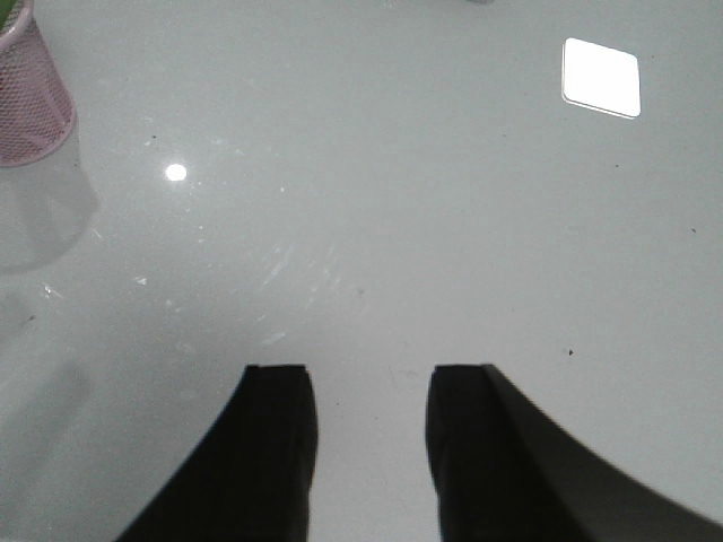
How distant is point <219, 318> from point <123, 524>?
(a) 0.12 m
(b) 0.24 m
(a) 0.12 m
the depth at point <150, 526>?
(a) 0.07 m
(b) 0.03 m
(a) 0.07 m
Can you tell how far point <123, 524> is from the camera?
(a) 0.43 m
(b) 0.21 m
(c) 0.30 m
(c) 0.30 m
